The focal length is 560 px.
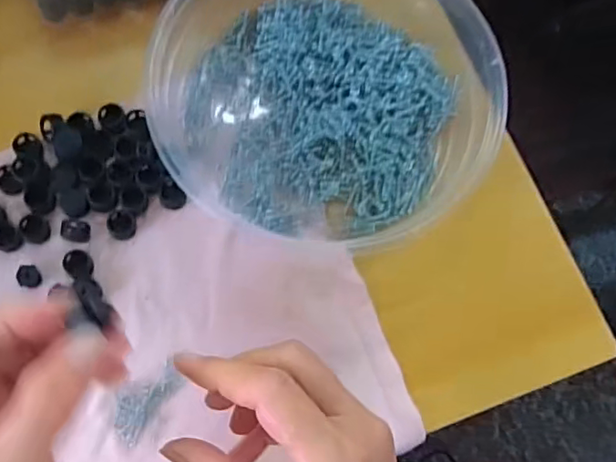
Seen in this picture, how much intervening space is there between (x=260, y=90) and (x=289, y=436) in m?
0.231

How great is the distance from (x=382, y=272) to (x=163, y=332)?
138 mm

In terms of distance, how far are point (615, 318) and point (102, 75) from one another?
90.5 cm

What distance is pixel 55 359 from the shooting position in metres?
0.182

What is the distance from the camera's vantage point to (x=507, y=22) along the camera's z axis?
0.977m

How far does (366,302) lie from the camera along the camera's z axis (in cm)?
34.2

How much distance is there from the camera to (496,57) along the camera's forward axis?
1.203ft

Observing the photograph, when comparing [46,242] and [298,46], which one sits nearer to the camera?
[46,242]

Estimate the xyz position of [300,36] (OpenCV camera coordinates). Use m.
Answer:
(-0.008, -0.118, 0.376)

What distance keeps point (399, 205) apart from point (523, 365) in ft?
0.392

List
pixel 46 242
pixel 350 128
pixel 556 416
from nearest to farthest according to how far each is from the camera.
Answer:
pixel 46 242
pixel 350 128
pixel 556 416

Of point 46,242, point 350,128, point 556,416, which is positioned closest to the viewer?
point 46,242

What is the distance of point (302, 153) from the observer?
1.167 ft

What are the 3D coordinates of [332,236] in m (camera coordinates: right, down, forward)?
(0.013, 0.005, 0.353)

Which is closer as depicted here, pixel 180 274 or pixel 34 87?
pixel 180 274

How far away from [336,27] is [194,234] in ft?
0.520

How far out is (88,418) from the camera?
0.294 meters

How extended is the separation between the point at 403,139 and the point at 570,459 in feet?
2.405

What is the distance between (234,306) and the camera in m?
0.332

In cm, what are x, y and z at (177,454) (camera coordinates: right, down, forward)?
(-5.7, 9.8, 22.7)

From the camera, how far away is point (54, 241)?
328 millimetres

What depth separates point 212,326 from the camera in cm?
32.7

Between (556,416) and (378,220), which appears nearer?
(378,220)
